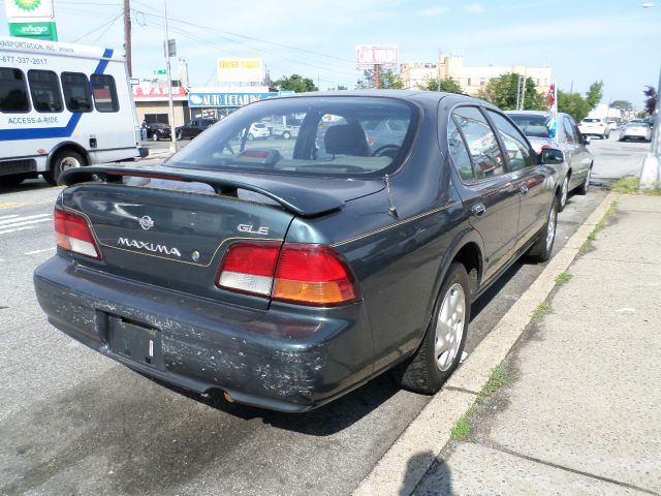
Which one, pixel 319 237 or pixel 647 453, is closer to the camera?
pixel 319 237

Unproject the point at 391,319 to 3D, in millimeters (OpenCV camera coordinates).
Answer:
(272, 318, 2590)

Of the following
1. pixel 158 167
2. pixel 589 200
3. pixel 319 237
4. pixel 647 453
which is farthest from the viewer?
pixel 589 200

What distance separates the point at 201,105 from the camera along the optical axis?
53250 mm

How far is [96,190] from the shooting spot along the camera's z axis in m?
2.85

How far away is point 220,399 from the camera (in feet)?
10.7

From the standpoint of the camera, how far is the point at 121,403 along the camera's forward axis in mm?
3223

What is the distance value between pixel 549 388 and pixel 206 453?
190cm

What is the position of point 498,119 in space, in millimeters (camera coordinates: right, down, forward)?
(1313, -1006, 4570)

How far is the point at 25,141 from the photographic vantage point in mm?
11805

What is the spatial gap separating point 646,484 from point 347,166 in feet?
6.46

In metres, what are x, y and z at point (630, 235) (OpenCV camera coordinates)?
(3.66, -0.16, 7.13)

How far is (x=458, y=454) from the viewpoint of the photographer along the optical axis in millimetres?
2668

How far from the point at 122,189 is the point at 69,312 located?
685 mm

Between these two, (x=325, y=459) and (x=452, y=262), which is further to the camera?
(x=452, y=262)

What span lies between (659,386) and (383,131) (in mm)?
2113

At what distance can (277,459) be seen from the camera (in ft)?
8.91

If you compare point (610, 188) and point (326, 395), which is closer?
point (326, 395)

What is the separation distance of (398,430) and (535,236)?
10.3 feet

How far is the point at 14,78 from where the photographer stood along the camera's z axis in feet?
38.3

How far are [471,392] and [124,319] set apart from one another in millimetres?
1868

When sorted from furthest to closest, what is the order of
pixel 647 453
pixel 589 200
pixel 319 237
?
pixel 589 200
pixel 647 453
pixel 319 237

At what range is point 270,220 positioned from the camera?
90.6 inches
